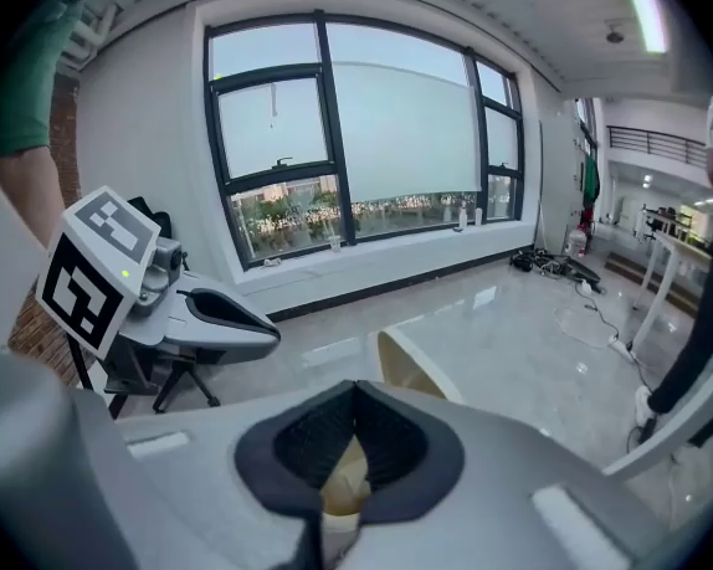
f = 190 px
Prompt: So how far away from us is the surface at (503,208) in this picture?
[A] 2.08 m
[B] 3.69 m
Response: A

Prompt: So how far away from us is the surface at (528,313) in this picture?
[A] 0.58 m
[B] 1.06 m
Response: B

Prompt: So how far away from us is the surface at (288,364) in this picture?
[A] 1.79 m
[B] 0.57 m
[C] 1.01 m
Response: C

